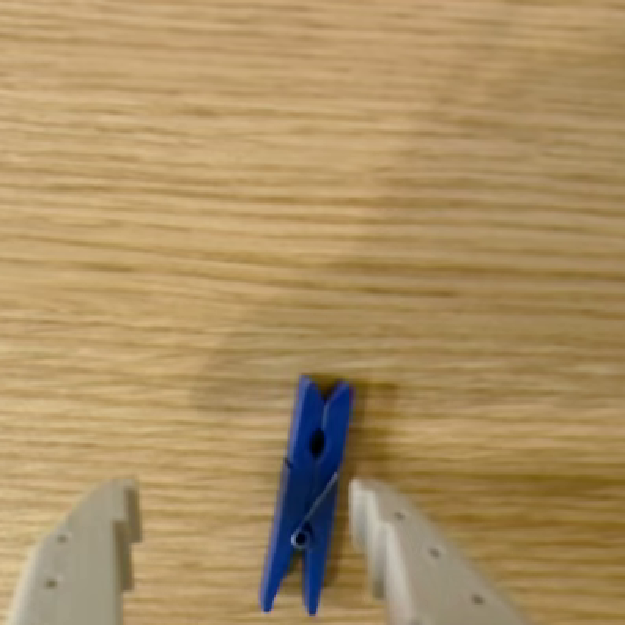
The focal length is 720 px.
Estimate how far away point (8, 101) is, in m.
0.119
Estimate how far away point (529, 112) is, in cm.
11.4
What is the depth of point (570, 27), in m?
0.109
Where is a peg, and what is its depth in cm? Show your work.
Location: (307, 491)
Edge pixels: (277, 491), (336, 502)
Size in the image = sqrt((336 - 277)**2 + (502 - 491)**2) = 60 px
Actual size ~ 1.1 cm
Depth = focal length * actual size / size in the image = 720 * 1.1 / 60 = 13.2 cm
